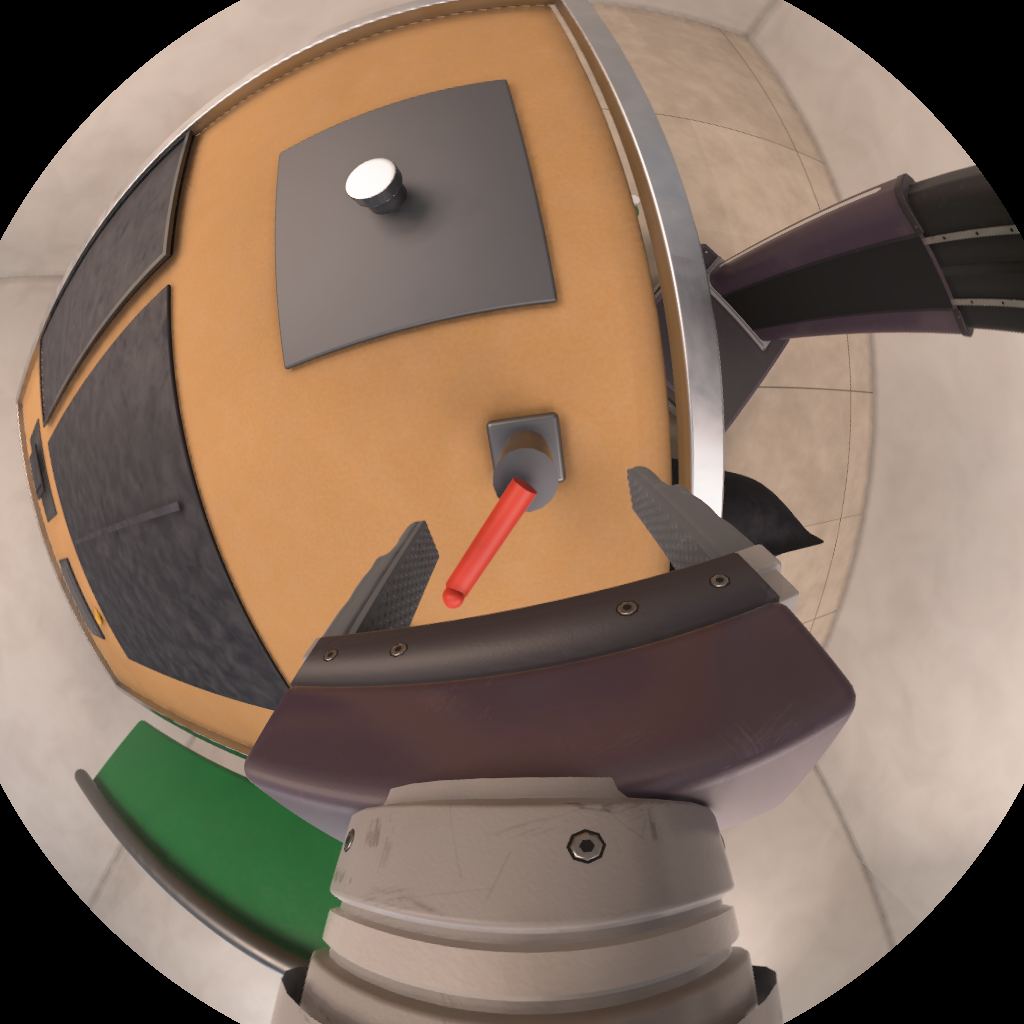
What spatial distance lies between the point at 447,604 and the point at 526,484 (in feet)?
0.33

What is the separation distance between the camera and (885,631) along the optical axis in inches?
36.21

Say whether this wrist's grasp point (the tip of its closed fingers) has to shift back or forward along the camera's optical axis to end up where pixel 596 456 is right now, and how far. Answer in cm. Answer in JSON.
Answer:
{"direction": "forward", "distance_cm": 15.1}

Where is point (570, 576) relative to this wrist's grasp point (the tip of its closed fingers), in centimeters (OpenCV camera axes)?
(5.7, 7.1, 19.8)

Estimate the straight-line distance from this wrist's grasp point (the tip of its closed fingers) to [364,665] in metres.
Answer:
0.13

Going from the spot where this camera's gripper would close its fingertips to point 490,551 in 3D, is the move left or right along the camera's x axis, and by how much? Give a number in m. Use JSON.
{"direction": "left", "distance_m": 0.023}

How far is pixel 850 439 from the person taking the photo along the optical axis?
1.02m

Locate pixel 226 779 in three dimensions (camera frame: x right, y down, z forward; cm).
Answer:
(-107.7, 100.9, 71.5)

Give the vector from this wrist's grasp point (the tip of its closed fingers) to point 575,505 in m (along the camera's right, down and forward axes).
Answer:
(0.056, -0.008, 0.170)

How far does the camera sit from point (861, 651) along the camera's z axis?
42.33 inches

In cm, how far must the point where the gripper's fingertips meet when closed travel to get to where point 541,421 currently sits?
15.7

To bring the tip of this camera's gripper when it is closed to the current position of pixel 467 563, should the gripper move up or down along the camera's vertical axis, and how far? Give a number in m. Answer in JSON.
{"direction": "down", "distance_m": 0.033}

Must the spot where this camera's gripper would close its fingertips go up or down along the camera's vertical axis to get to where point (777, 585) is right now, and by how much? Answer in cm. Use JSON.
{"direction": "down", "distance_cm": 1.7}

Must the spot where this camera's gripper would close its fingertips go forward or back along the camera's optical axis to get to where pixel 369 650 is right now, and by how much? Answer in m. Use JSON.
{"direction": "back", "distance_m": 0.112}

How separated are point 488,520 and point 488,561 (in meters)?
0.03

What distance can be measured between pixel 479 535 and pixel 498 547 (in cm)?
1.5

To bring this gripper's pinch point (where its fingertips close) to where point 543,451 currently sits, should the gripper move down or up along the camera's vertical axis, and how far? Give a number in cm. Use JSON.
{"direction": "up", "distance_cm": 4.2}

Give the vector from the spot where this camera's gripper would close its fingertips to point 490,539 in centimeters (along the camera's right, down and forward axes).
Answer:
(-2.3, 1.6, 3.7)

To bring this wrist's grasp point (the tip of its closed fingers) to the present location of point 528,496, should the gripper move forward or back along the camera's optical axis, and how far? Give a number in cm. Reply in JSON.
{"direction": "forward", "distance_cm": 2.7}

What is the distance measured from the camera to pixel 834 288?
349mm
